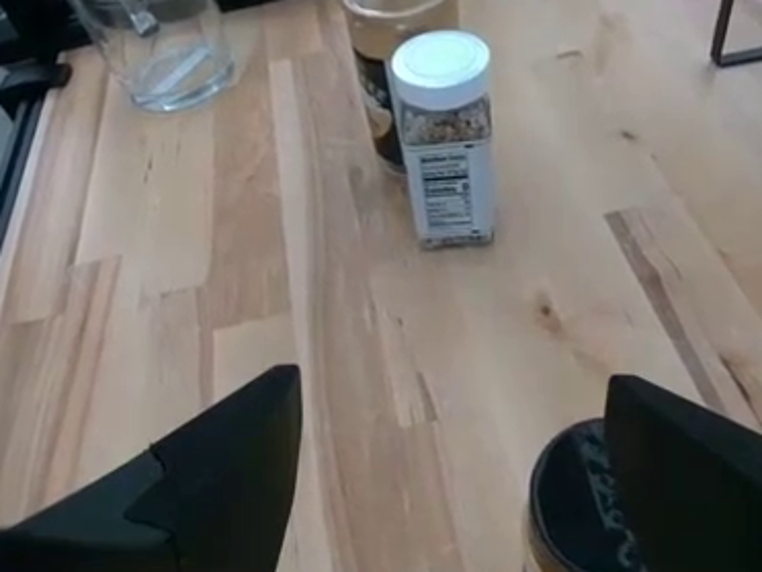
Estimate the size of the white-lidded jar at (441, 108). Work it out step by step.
Physical span ~ 10.8 cm
Opposite edges: (438, 31), (447, 242)
Apparent span = sqrt((447 - 438)**2 + (242 - 31)**2) = 211 px
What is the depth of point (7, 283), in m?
0.41
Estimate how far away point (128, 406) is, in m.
0.34
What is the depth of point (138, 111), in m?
0.50
